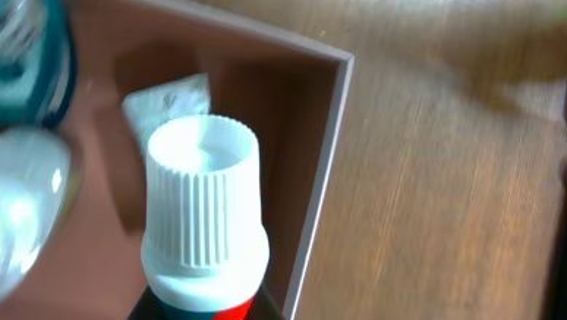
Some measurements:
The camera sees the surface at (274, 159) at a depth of 34.0 centimeters.
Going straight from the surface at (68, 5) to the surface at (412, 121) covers 26.0 centimeters.
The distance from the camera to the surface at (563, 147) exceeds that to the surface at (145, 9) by 17.1 centimeters.
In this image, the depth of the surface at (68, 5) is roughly 27.2 centimeters.
